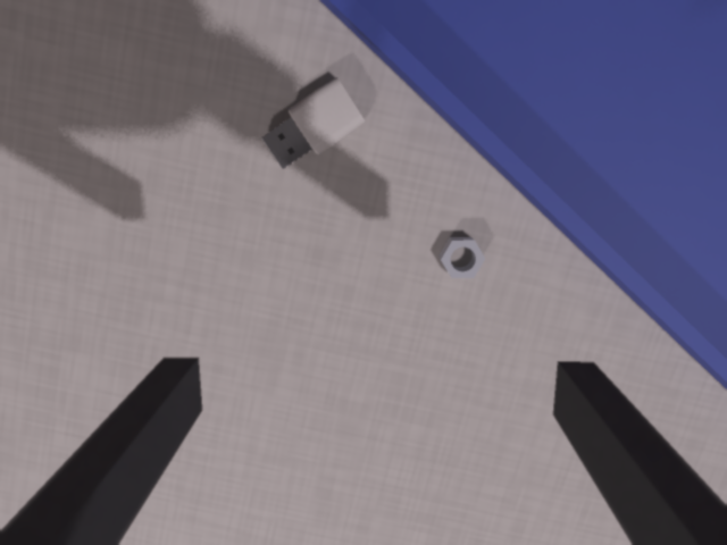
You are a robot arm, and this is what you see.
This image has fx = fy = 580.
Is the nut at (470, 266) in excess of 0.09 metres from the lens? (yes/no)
yes

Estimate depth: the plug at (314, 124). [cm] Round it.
Estimated at 18 centimetres.

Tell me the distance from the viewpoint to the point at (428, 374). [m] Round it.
About 0.21 metres from the camera.

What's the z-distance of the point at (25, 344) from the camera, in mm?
The depth is 206 millimetres.

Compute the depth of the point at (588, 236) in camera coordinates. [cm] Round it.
The point at (588, 236) sits about 18 centimetres away.

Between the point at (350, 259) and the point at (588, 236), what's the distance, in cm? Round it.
About 8 centimetres apart.

